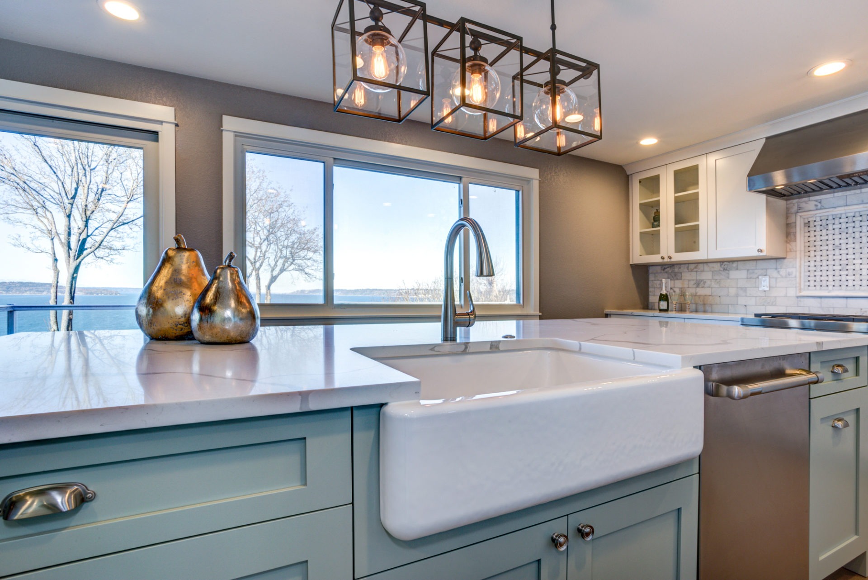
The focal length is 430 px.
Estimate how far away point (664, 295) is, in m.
3.943
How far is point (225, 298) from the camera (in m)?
0.991
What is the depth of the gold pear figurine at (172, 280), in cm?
106.7
